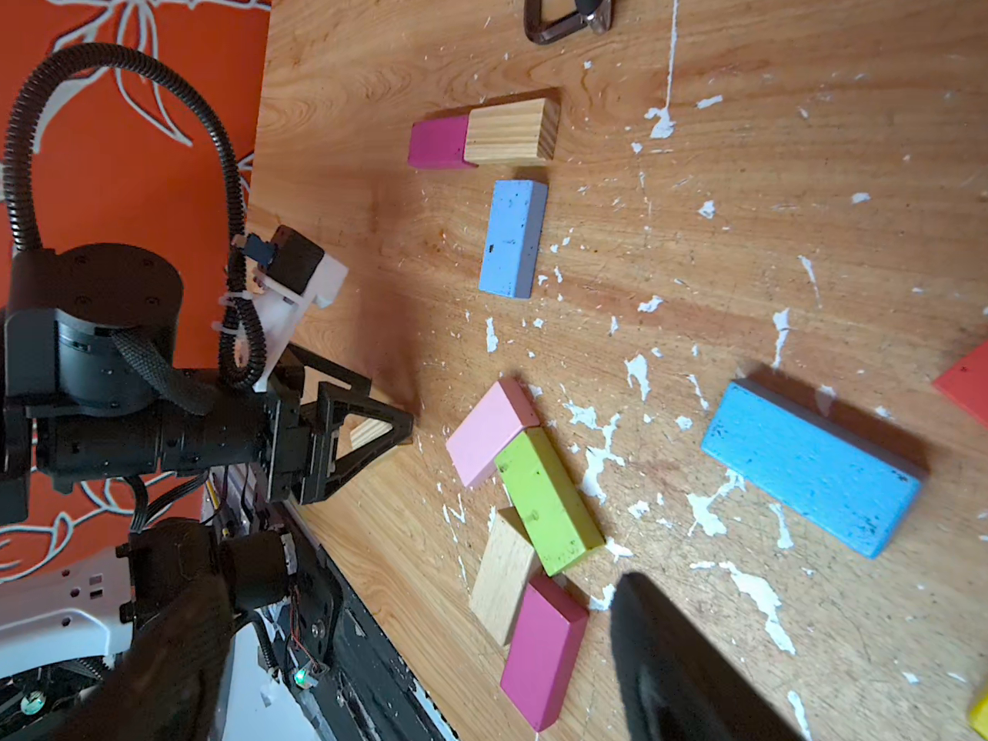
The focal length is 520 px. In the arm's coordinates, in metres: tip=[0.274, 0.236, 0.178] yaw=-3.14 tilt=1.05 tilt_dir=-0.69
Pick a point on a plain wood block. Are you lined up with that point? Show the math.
Plain wood block: pixel (507, 131)
Going straight down, the gripper lands at: (765, 495)
Error right in the picture ≈ -0.119 m
Error up in the picture ≈ 0.169 m
Picture right, in the arm's axes = (cos(yaw), sin(yaw)) = (cos(-3.14), sin(-3.14)) = (-1.000, -0.002)
Picture up, in the arm's axes = (-sin(yaw), cos(yaw)) = (0.002, -1.000)
Move = error right · picture right + error up · picture up = -0.119 · (-1.000, -0.002) + 0.169 · (0.002, -1.000) = (0.119, -0.169) m
Target = tip + move = (0.274, 0.236) + (0.119, -0.169) = (0.393, 0.067) m
Length of the move = √(0.119² + (-0.169)²) = 0.207 m
Lined up (within 0.02 m)? 0.207 ≥ 0.02, so no
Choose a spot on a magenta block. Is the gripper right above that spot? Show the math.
Magenta block: pixel (438, 142)
Going straight down, the gripper lands at: (765, 495)
Error right in the picture ≈ -0.179 m
Error up in the picture ≈ 0.182 m
Picture right, in the arm's axes = (cos(yaw), sin(yaw)) = (cos(-3.14), sin(-3.14)) = (-1.000, -0.002)
Picture up, in the arm's axes = (-sin(yaw), cos(yaw)) = (0.002, -1.000)
Move = error right · picture right + error up · picture up = -0.179 · (-1.000, -0.002) + 0.182 · (0.002, -1.000) = (0.179, -0.182) m
Target = tip + move = (0.274, 0.236) + (0.179, -0.182) = (0.453, 0.054) m
Length of the move = √(0.179² + (-0.182)²) = 0.255 m
Lined up (within 0.02 m)? 0.255 ≥ 0.02, so no
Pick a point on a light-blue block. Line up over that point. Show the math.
Light-blue block: pixel (513, 239)
Going straight down, the gripper lands at: (765, 495)
Error right in the picture ≈ -0.116 m
Error up in the picture ≈ 0.109 m
Picture right, in the arm's axes = (cos(yaw), sin(yaw)) = (cos(-3.14), sin(-3.14)) = (-1.000, -0.002)
Picture up, in the arm's axes = (-sin(yaw), cos(yaw)) = (0.002, -1.000)
Move = error right · picture right + error up · picture up = -0.116 · (-1.000, -0.002) + 0.109 · (0.002, -1.000) = (0.116, -0.109) m
Target = tip + move = (0.274, 0.236) + (0.116, -0.109) = (0.390, 0.127) m
Length of the move = √(0.116² + (-0.109)²) = 0.159 m
Lined up to begin with (within 0.02 m)? 0.159 ≥ 0.02, so no
